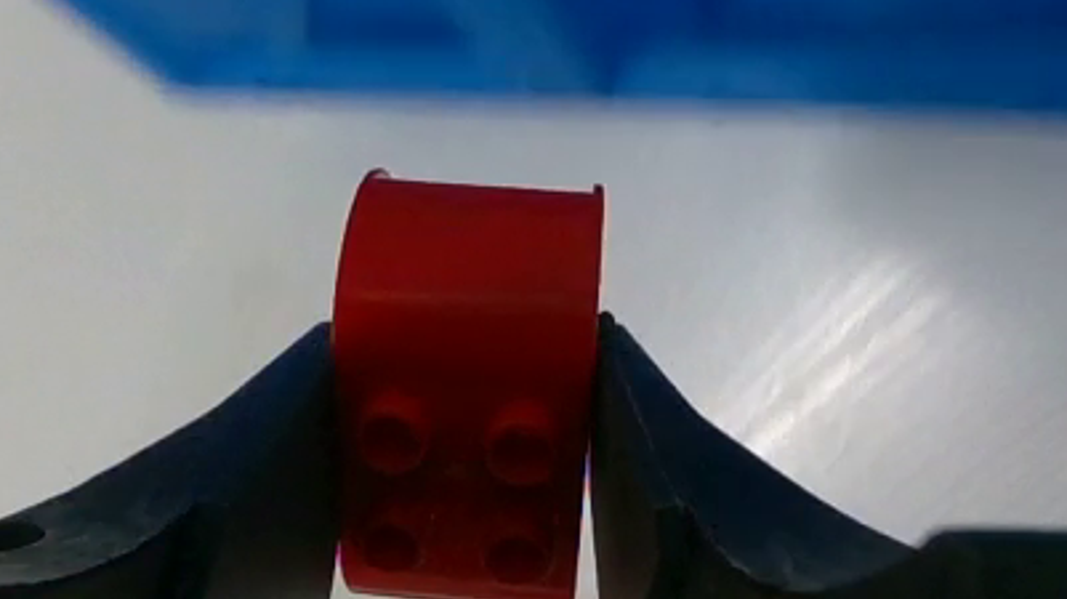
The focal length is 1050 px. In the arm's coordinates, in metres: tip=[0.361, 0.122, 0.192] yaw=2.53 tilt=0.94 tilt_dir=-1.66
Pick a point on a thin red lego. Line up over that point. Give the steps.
Thin red lego: pixel (464, 334)
Where the gripper would land: (466, 352)
Gap right in the picture ≈ 0.013 m
Gap up in the picture ≈ 0.007 m
Picture right, in the arm's axes = (cos(yaw), sin(yaw)) = (cos(2.53), sin(2.53)) = (-0.819, 0.574)
Picture up, in the arm's axes = (-sin(yaw), cos(yaw)) = (-0.574, -0.819)
Move = gap right × picture right + gap up × picture up = 0.013 × (-0.819, 0.574) + 0.007 × (-0.574, -0.819) = (-0.015, 0.002) m
New position = tip + move = (0.361, 0.122) + (-0.015, 0.002) = (0.346, 0.124) m
Length of the move = √((-0.015)² + 0.002²) = 0.015 m
Lined up before moving (within 0.02 m)? 0.015 < 0.02, so yes
